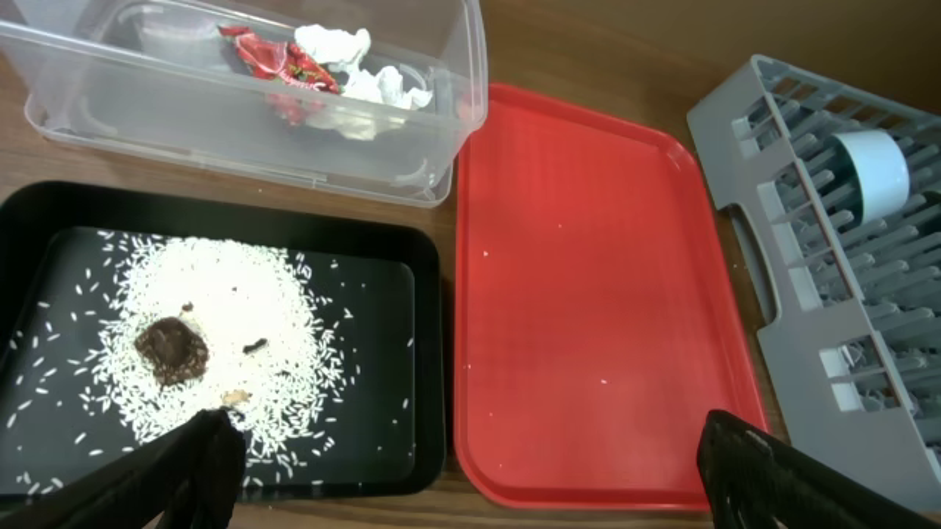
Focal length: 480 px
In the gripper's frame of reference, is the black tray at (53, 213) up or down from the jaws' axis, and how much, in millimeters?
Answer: Down: 31mm
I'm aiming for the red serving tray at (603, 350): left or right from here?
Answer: Right
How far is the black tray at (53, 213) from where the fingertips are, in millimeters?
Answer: 344mm
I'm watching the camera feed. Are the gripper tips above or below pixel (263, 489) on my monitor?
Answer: Above
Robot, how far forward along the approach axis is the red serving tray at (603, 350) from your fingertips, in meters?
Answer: 0.273m
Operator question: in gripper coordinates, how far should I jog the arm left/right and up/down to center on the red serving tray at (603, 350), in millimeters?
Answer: Right: 116mm; down: 179mm
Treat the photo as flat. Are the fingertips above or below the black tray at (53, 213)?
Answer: Below
